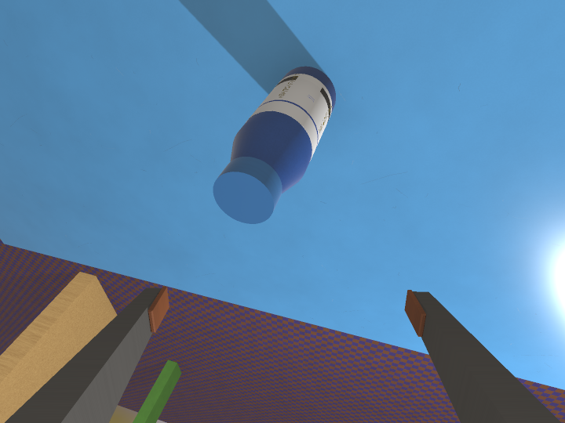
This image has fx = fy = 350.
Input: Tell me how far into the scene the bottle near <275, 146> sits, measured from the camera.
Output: 16.9 cm
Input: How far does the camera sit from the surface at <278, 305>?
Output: 43.0 cm
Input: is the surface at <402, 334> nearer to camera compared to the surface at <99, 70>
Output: no
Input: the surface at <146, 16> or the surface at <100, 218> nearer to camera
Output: the surface at <146, 16>
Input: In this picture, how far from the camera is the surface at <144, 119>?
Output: 30.8 cm
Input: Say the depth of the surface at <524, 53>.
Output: 19.9 cm
